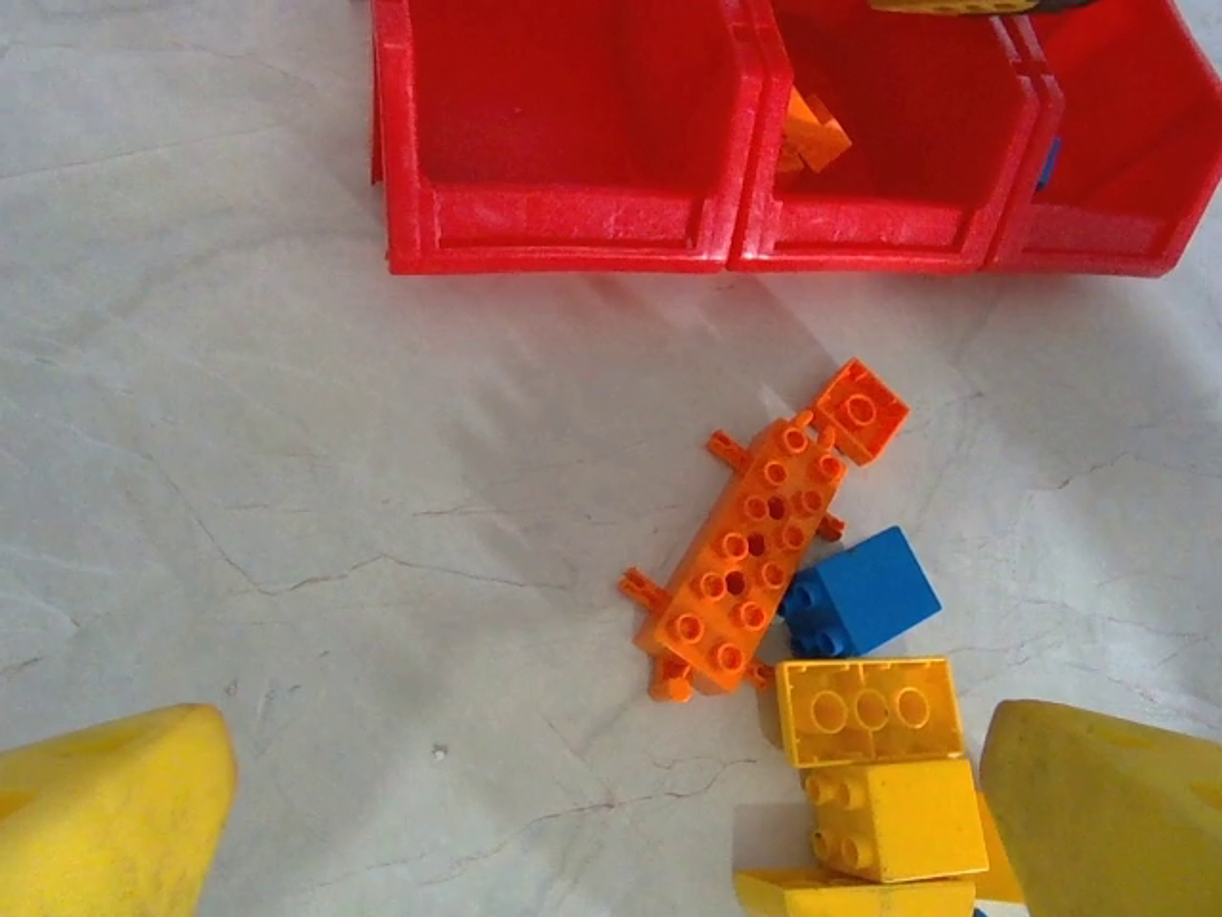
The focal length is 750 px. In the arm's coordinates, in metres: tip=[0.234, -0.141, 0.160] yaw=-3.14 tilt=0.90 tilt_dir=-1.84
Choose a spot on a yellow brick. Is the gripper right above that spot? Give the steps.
Yellow brick: pixel (898, 822)
Spot straight below the gripper: (446, 765)
Offset right in the image ≈ 0.128 m
Offset up in the image ≈ -0.016 m
Image right, in the arm's axes = (cos(yaw), sin(yaw)) = (cos(-3.14), sin(-3.14)) = (-1.000, -0.002)
Image up, in the arm's axes = (-sin(yaw), cos(yaw)) = (0.002, -1.000)
Move = offset right · image right + offset up · image up = 0.128 · (-1.000, -0.002) + (-0.016) · (0.002, -1.000) = (-0.128, 0.016) m
Goal = tip + move = (0.234, -0.141) + (-0.128, 0.016) = (0.106, -0.125) m
Length of the move = √((-0.128)² + 0.016²) = 0.129 m
Lined up (within 0.02 m)? 0.129 ≥ 0.02, so no
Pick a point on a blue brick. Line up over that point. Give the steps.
Blue brick: pixel (850, 602)
Spot straight below the gripper: (446, 765)
Offset right in the image ≈ 0.120 m
Offset up in the image ≈ 0.049 m
Image right, in the arm's axes = (cos(yaw), sin(yaw)) = (cos(-3.14), sin(-3.14)) = (-1.000, -0.002)
Image up, in the arm's axes = (-sin(yaw), cos(yaw)) = (0.002, -1.000)
Move = offset right · image right + offset up · image up = 0.120 · (-1.000, -0.002) + 0.049 · (0.002, -1.000) = (-0.120, -0.049) m
Goal = tip + move = (0.234, -0.141) + (-0.120, -0.049) = (0.114, -0.190) m
Length of the move = √((-0.120)² + (-0.049)²) = 0.130 m
Lined up to begin with (within 0.02 m)? 0.130 ≥ 0.02, so no
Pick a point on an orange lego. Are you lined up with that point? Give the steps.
Orange lego: pixel (854, 405)
Spot straight below the gripper: (446, 765)
Offset right in the image ≈ 0.147 m
Offset up in the image ≈ 0.133 m
Image right, in the arm's axes = (cos(yaw), sin(yaw)) = (cos(-3.14), sin(-3.14)) = (-1.000, -0.002)
Image up, in the arm's axes = (-sin(yaw), cos(yaw)) = (0.002, -1.000)
Move = offset right · image right + offset up · image up = 0.147 · (-1.000, -0.002) + 0.133 · (0.002, -1.000) = (-0.147, -0.133) m
Goal = tip + move = (0.234, -0.141) + (-0.147, -0.133) = (0.087, -0.274) m
Length of the move = √((-0.147)² + (-0.133)²) = 0.198 m
Lined up (within 0.02 m)? 0.198 ≥ 0.02, so no
